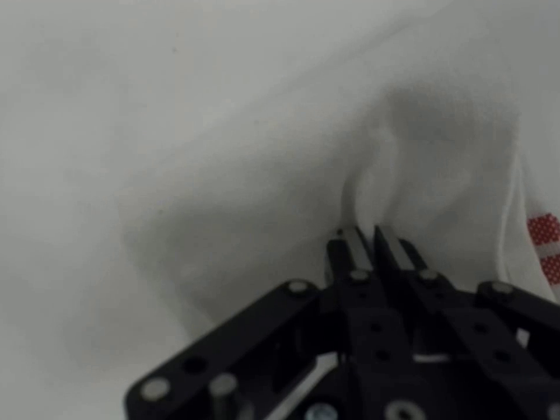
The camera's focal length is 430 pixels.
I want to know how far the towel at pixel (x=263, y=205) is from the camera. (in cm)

17.2 centimeters

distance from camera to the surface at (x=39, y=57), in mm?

192 millimeters

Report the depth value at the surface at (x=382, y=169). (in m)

0.167 meters

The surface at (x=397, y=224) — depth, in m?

0.169 meters

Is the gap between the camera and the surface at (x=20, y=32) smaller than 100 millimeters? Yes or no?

no

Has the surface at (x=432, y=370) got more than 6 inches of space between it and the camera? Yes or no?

no

